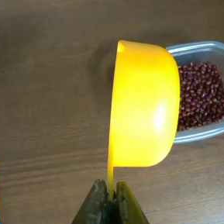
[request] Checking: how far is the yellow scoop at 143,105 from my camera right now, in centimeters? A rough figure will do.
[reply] 10 centimeters
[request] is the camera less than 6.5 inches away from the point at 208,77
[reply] nope
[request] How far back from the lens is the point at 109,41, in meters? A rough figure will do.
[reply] 0.41 meters
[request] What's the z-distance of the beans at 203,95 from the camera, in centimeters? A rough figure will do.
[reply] 34 centimeters
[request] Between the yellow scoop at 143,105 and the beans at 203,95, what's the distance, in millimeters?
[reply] 272 millimeters
